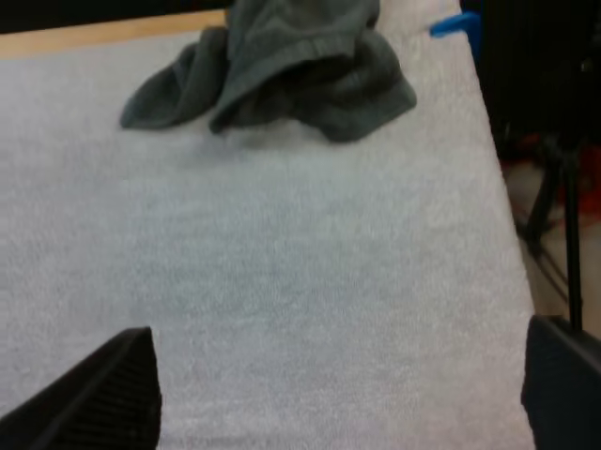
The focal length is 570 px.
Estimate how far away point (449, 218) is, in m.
0.514
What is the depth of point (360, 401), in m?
0.437
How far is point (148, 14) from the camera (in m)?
0.701
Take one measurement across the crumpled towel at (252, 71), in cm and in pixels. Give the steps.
Physical span: about 25.4 cm
Edges: (160, 71), (401, 71)
Apparent span = 401 - 160 = 241 px
